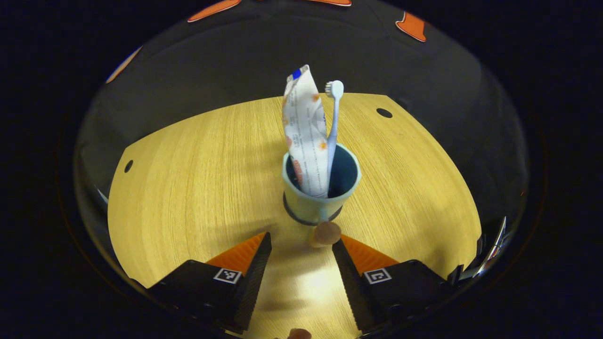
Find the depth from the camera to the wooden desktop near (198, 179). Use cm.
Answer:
23.8 cm.
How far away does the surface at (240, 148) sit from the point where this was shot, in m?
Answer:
0.278 m.
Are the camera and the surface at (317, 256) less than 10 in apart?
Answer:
Yep.
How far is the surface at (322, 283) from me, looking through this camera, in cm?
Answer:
15.3 cm.
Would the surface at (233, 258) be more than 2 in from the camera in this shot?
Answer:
Yep.
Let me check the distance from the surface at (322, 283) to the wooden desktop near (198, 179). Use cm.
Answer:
28.8 cm.
